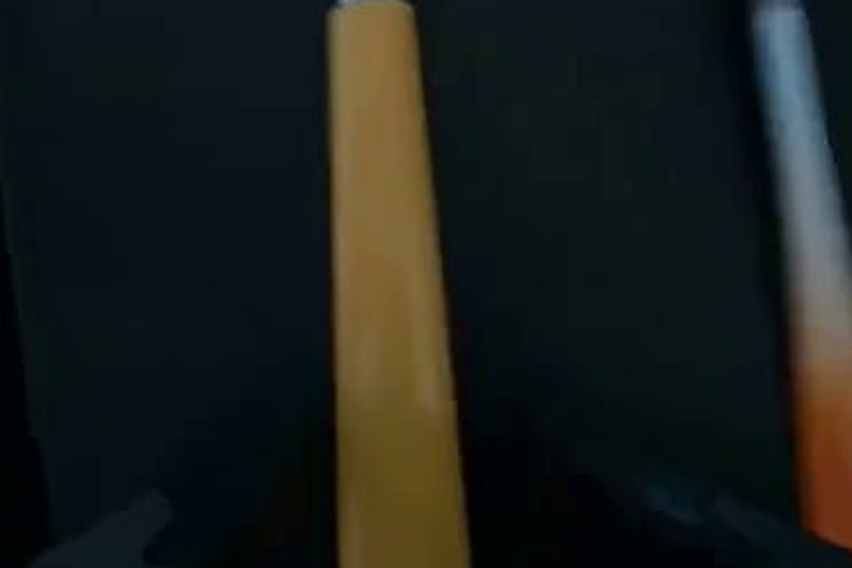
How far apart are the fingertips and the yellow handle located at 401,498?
Looks like 0.013 m.
